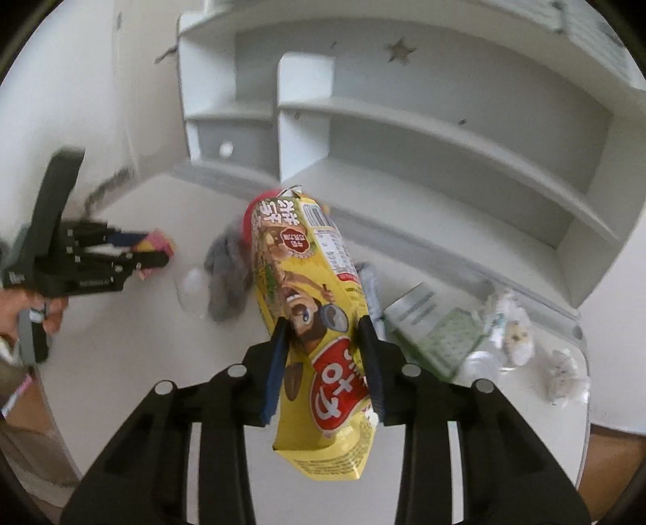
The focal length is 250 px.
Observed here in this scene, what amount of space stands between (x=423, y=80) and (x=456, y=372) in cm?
44.5

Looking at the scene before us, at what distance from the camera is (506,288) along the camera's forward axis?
0.21 m

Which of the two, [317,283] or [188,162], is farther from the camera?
[188,162]

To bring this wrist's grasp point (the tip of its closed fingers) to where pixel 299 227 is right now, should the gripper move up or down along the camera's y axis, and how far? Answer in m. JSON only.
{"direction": "up", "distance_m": 0.059}

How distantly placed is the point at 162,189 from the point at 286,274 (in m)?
0.34

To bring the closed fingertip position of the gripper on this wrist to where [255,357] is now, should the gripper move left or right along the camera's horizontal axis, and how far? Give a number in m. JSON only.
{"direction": "left", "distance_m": 0.027}

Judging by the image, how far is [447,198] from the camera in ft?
1.19

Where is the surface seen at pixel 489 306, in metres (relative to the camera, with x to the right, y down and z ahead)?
(0.151, 0.037, 0.187)

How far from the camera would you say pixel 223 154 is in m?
0.43

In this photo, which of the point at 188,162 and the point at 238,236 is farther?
the point at 188,162

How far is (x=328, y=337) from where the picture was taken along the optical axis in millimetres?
107

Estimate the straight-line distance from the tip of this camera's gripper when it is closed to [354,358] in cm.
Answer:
2.9

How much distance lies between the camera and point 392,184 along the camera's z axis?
1.232 ft

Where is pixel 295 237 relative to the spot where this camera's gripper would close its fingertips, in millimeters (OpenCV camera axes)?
(-16, -53, 11)

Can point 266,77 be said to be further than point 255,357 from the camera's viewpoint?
Yes

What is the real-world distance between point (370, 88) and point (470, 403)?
0.49 metres

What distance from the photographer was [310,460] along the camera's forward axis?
0.290ft

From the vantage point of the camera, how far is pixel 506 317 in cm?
17.7

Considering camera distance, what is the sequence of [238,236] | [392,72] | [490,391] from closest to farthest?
1. [490,391]
2. [238,236]
3. [392,72]

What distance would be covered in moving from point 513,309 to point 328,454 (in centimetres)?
21.2

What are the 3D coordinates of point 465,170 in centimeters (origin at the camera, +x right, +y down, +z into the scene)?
(25.9, -17.3, 37.0)

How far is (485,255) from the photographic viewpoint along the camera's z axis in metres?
0.25

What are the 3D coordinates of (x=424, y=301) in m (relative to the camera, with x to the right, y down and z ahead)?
(0.081, 0.029, 0.185)

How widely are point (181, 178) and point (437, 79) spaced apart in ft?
1.54

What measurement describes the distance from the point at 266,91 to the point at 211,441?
0.63m

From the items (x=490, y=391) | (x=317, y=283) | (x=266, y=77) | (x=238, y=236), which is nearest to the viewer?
(x=490, y=391)

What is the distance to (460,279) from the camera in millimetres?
213
